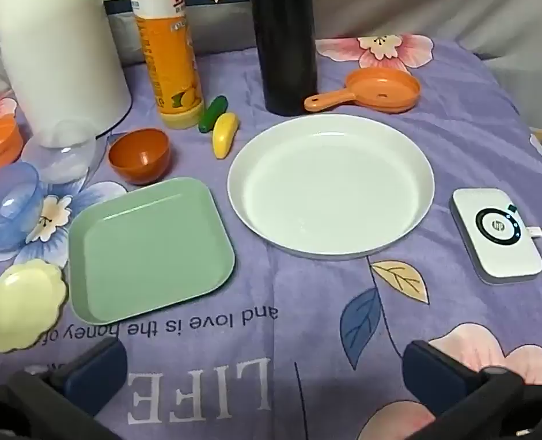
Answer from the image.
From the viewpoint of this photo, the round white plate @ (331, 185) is 399 millimetres away.
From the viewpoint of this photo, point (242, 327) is 305 millimetres away.
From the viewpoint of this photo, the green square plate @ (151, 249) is 364 millimetres away.
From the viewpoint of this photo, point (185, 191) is 406 millimetres away.
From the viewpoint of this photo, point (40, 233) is 392 millimetres away.
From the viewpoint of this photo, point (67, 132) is 474 millimetres away.
